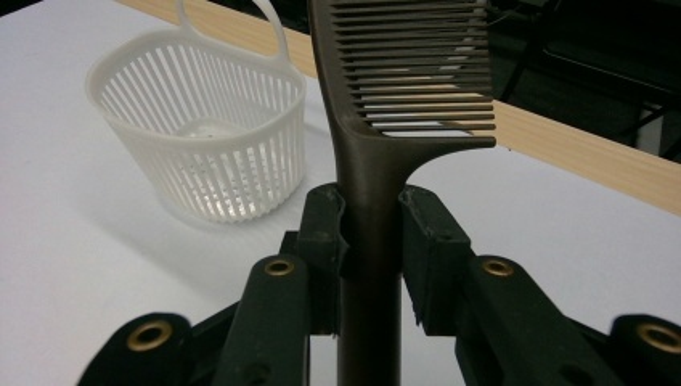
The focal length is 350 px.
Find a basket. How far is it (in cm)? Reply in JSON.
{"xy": [196, 100], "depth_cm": 29.4}
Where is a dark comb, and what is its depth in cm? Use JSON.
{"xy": [403, 60], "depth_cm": 8.4}
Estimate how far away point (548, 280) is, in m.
0.241
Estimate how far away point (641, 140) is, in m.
1.200
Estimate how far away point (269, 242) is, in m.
0.255
